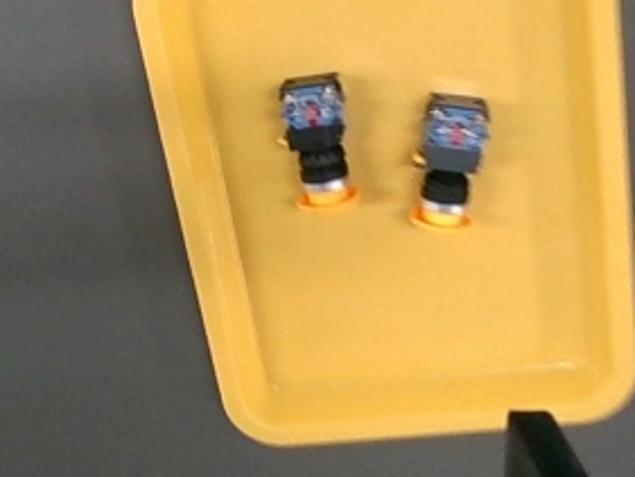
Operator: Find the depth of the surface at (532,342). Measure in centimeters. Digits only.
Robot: 58.6
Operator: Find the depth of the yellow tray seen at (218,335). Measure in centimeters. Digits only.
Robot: 57.6
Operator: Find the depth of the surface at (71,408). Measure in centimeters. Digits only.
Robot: 64.2
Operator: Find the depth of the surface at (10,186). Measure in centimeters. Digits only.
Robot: 57.2
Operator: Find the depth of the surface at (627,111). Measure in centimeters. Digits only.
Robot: 51.8
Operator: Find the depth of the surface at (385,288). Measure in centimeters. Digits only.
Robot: 57.8
